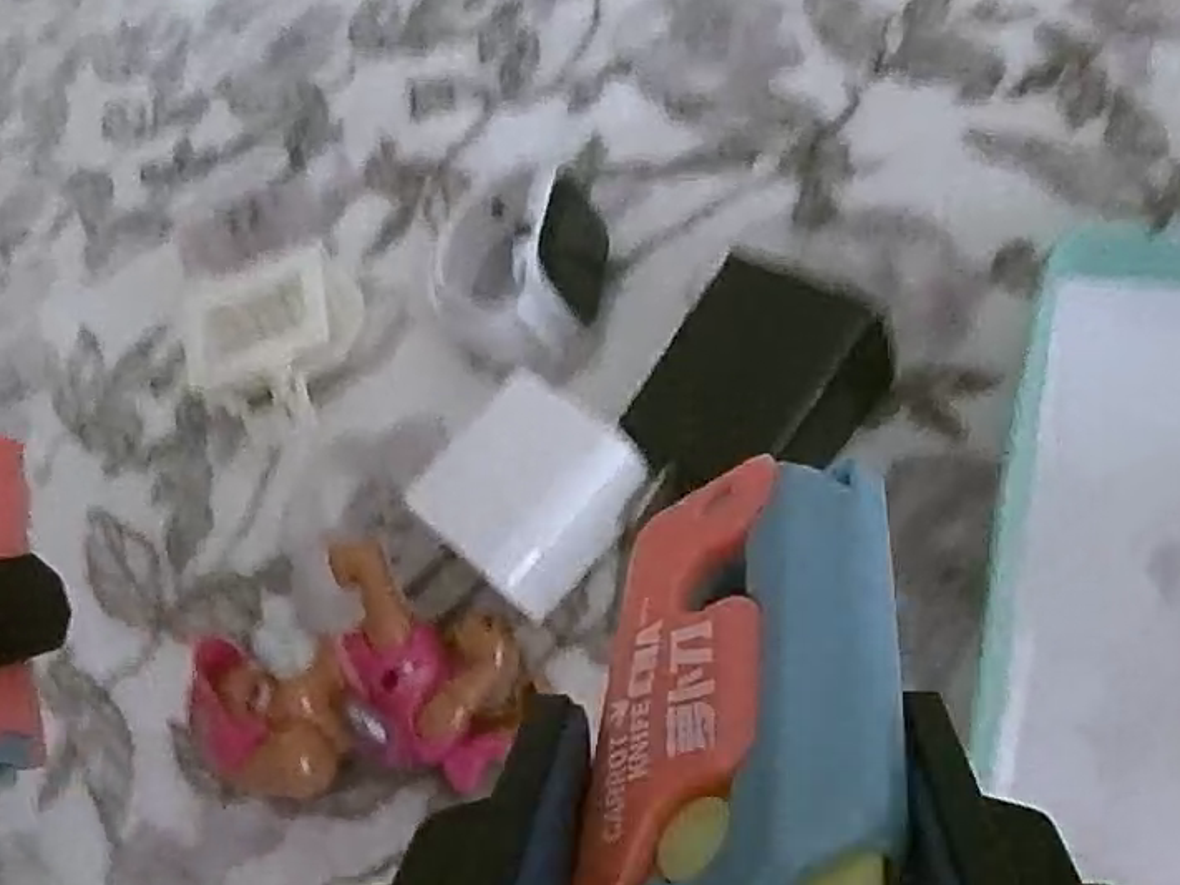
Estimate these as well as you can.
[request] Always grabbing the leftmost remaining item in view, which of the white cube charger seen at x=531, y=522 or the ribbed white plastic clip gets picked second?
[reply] the white cube charger
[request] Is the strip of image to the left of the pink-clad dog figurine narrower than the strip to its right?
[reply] yes
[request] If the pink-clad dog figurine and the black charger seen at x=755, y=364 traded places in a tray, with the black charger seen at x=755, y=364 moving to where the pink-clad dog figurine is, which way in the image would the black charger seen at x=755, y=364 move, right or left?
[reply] left
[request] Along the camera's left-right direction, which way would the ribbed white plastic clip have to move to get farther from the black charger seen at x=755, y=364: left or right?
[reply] left
